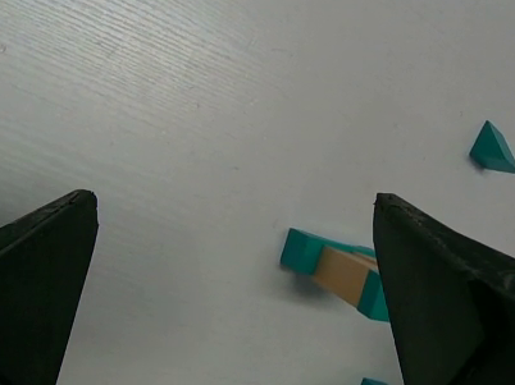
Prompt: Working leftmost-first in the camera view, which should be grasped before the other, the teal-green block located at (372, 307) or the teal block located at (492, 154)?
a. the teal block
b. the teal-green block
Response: b.

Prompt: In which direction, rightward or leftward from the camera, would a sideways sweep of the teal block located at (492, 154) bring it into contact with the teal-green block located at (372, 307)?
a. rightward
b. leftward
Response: b.

